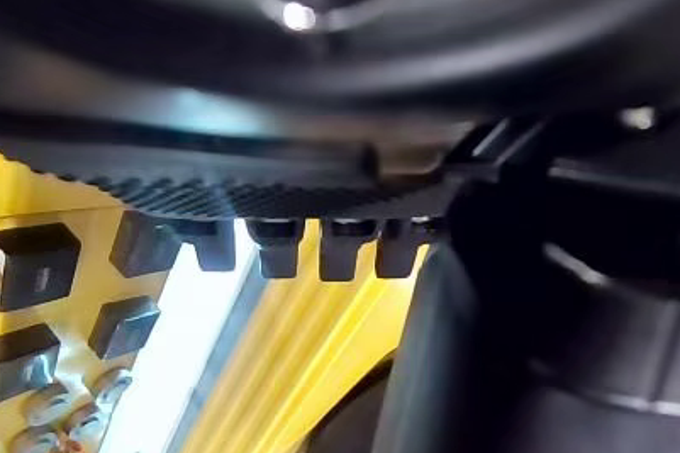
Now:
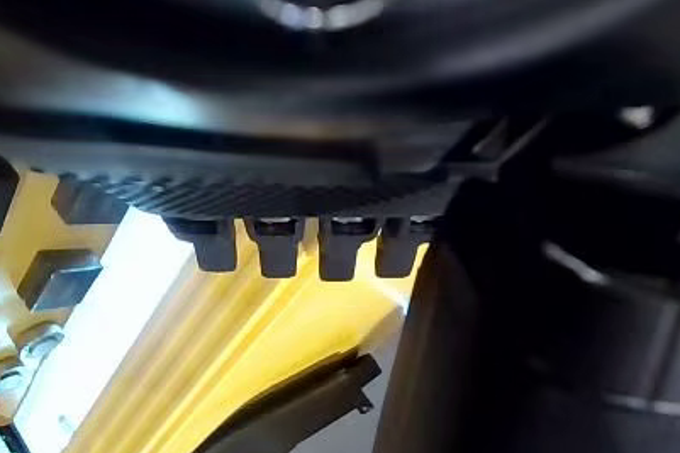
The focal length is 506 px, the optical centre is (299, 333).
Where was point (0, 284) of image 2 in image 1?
[73, 340]
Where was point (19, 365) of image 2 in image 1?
[96, 411]
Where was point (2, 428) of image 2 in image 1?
out of view
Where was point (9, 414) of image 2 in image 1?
out of view
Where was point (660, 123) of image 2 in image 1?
on the gripper
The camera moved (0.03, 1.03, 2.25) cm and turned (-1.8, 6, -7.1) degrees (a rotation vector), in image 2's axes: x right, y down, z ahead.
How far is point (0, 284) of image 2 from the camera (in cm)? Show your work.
Same point in image 1: (73, 340)
Lens distortion: small
With the camera's turn undone = (73, 340) rotated by (1.8, -6, 7.1) degrees = (8, 291)
Shift in x = 8 - 0 = 8 px, too small to triangulate
Estimated depth ~ 89.4 cm
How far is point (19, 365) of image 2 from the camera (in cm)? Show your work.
Same point in image 1: (96, 411)
Lens distortion: small
With the camera's turn undone = (96, 411) rotated by (1.8, -6, 7.1) degrees = (25, 368)
Shift in x = 25 - 19 = 6 px, too small to triangulate
Estimated depth ~ 114.5 cm
